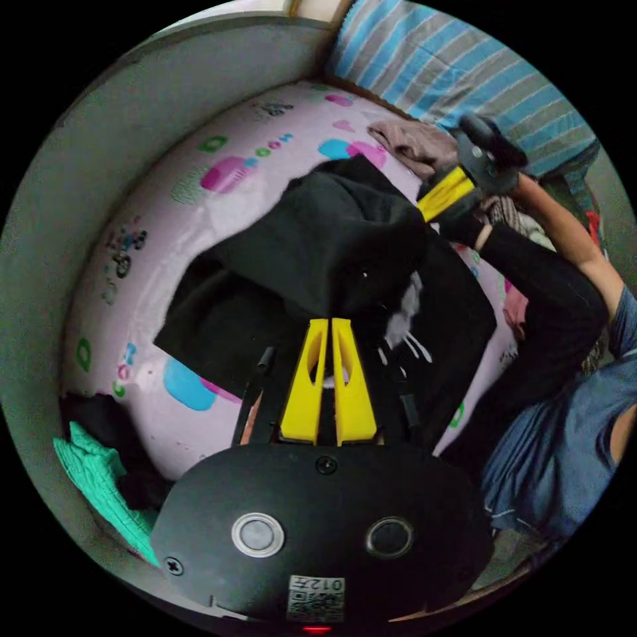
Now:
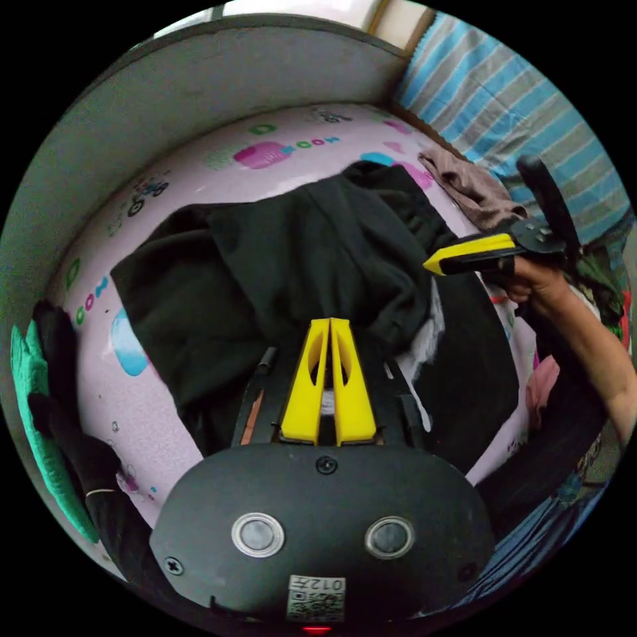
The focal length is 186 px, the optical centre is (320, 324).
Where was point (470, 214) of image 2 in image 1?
[425, 177]
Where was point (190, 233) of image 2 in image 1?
[218, 280]
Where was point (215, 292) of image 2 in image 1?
[262, 319]
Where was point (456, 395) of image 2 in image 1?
[443, 332]
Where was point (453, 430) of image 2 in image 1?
[448, 357]
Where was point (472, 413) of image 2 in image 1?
[459, 342]
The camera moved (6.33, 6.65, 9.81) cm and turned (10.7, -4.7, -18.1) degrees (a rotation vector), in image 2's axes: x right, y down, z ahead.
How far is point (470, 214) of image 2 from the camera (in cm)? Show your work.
In image 1: (425, 177)
Lens distortion: too large to triangulate
Depth by eye: about 39.7 cm
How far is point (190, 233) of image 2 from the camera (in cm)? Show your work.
In image 1: (218, 280)
Lens distortion: too large to triangulate
Depth by eye: about 21.7 cm
